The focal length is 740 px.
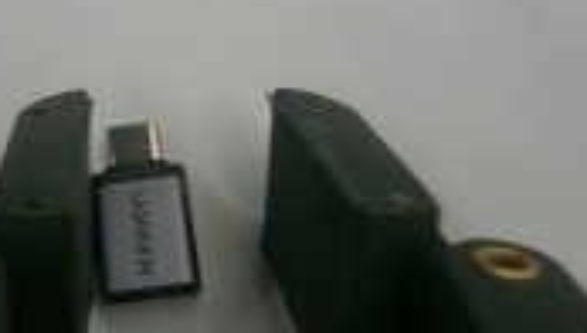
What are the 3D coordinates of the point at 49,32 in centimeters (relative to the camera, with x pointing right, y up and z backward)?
(-4.2, 2.3, -12.1)

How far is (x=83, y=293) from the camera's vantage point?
0.254ft

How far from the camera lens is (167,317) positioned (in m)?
0.105

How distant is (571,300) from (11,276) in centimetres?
5.2

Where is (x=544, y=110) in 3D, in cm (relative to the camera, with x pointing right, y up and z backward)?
(3.7, 0.9, -12.4)

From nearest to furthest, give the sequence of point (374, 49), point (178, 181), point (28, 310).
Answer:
point (28, 310) < point (178, 181) < point (374, 49)

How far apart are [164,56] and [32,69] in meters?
0.022

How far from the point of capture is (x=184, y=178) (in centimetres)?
10.7

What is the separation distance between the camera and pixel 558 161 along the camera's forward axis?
12.1 cm

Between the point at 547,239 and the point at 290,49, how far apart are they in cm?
4.8

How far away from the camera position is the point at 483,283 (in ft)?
0.238

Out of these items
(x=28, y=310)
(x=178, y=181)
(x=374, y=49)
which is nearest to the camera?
(x=28, y=310)

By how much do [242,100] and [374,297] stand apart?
0.051m

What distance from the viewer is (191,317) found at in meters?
0.105

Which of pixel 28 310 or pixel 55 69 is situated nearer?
pixel 28 310

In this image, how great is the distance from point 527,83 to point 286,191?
0.052 m

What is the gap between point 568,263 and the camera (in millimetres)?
115

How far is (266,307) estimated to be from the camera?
10.7cm

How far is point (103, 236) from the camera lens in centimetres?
10.1

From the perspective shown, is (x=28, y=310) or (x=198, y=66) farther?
(x=198, y=66)

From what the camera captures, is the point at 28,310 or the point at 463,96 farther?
the point at 463,96

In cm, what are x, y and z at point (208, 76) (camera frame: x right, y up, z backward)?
(-1.4, 1.5, -12.1)
